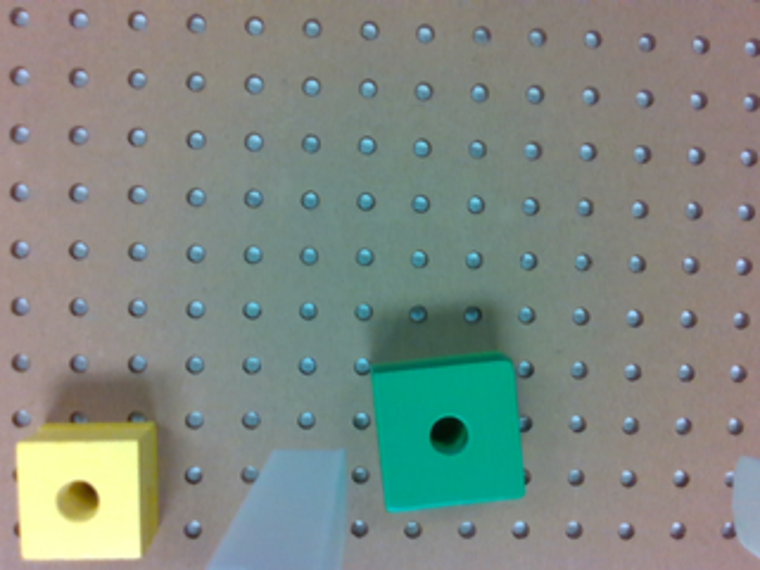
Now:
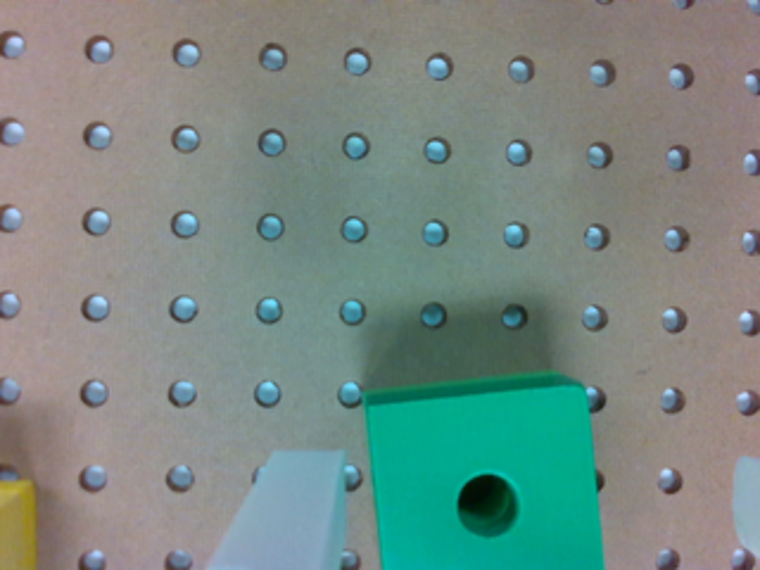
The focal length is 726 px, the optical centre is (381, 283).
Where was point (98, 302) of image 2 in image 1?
[196, 306]
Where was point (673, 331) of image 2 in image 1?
[580, 324]
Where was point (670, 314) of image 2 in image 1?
[579, 312]
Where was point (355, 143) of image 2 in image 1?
[365, 198]
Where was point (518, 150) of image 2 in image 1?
[476, 202]
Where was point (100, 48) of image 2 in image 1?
[196, 137]
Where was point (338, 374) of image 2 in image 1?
[354, 353]
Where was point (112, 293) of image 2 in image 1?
[206, 300]
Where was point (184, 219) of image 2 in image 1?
[252, 251]
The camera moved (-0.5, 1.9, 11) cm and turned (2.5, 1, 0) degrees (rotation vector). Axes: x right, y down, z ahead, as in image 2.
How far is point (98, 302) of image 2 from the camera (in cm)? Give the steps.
In image 1: (196, 306)
Lens distortion: small
Without the rotation = (196, 306) rotated by (-2.5, -1, 0) degrees = (182, 338)
Shift in x = 182 − 98 = 84 px
Pixels from centre = 182 − 381 = -199 px
Depth = (focal length × move right − pixels from centre × move ahead) ÷ shift = (726 × (-0.5) − (-199) × 11) ÷ 84 = (-363 − (-2189)) ÷ 84 = 1826 ÷ 84 = 21.7 cm
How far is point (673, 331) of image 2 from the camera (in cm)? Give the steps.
In image 1: (580, 324)
Lens distortion: small
Without the rotation = (580, 324) rotated by (-2.5, -1, 0) degrees = (567, 356)
Shift in x = 567 − 673 = -106 px
Pixels from centre = 567 − 381 = 186 px
Depth = (focal length × move right − pixels from centre × move ahead) ÷ shift = (726 × (-0.5) − 186 × 11) ÷ (-106) = (-363 − 2046) ÷ (-106) = -2409 ÷ (-106) = 22.7 cm
